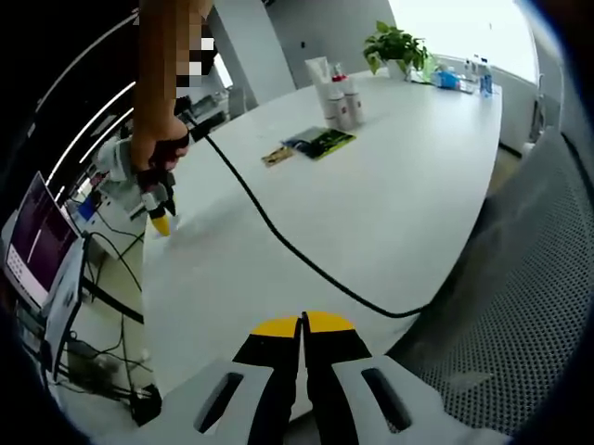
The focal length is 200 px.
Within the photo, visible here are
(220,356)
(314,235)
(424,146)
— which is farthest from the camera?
(424,146)

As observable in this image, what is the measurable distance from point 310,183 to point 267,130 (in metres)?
0.383

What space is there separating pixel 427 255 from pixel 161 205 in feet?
1.251

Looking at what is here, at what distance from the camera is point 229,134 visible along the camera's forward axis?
0.733 metres

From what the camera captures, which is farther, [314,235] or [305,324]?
[314,235]

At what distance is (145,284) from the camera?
27.7cm

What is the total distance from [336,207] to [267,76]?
9.822ft

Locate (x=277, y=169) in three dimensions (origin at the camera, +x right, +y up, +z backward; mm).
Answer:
(-45, 107, -381)

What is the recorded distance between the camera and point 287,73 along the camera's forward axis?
241.0cm

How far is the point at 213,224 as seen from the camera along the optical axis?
32.4 cm

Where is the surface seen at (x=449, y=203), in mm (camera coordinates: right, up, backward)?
(198, 25, -205)

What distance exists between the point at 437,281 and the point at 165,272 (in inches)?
15.59

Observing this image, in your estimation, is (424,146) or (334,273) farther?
(424,146)

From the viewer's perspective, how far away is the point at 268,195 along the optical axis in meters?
0.330

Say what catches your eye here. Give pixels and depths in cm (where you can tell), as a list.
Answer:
- table [407, 185]: 24.8 cm
- potted plant [398, 44]
- mesh chair [519, 307]
- green packet [318, 142]: 40.1 cm
- small brown card [273, 156]: 43.1 cm
- black cable [281, 239]

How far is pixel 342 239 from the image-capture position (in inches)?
8.86

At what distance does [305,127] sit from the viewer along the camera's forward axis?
1.632ft

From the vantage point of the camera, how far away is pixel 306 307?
18.3 centimetres
